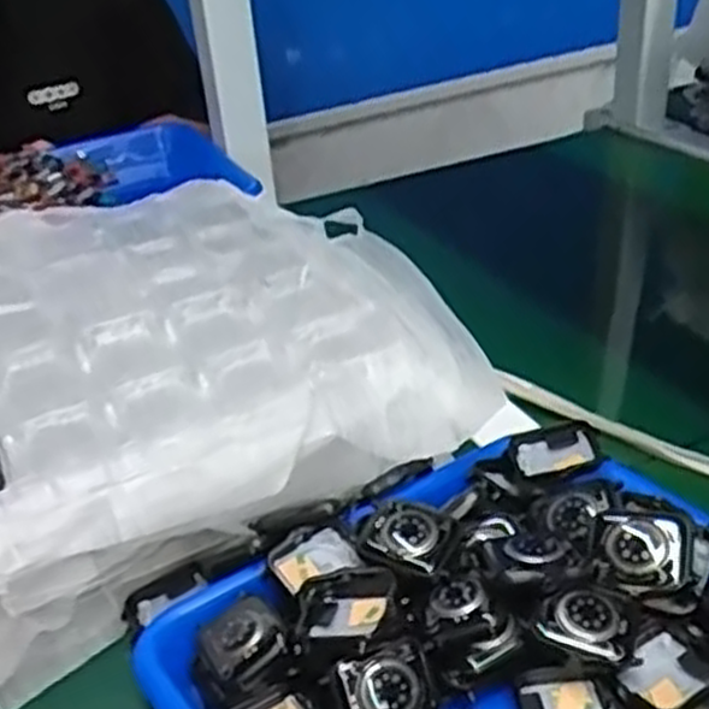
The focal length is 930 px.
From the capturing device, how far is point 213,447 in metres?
0.42

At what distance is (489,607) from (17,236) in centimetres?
42.8

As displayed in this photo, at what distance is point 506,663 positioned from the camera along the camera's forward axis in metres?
0.37

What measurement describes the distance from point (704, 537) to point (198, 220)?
39.4 centimetres

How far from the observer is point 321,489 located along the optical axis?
44.6 centimetres

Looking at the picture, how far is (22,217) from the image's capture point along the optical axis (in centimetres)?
65.3

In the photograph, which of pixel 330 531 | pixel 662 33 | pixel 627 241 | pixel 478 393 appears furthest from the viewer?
pixel 627 241

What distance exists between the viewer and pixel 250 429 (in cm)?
42.6

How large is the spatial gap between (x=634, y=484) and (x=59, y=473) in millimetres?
265

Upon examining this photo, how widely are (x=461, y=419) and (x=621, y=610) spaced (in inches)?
5.19

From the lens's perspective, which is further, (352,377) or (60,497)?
(352,377)

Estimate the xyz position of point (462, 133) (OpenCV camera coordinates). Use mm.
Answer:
(188, -379, 1668)

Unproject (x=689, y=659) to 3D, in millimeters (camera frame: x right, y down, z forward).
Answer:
(135, 123, 364)

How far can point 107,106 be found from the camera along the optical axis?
3.839 ft

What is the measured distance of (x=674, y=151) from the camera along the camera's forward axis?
0.92 m

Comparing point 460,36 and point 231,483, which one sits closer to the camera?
point 231,483

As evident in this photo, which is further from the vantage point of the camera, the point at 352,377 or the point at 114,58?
the point at 114,58

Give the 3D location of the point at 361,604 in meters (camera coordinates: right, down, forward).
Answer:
(0.003, 0.107, 0.387)

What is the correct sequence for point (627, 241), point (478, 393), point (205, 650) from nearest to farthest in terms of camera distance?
point (205, 650)
point (478, 393)
point (627, 241)

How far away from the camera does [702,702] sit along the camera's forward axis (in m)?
0.34

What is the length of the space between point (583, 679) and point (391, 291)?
0.23 meters

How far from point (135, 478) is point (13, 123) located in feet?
2.86

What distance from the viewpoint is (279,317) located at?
52.0cm
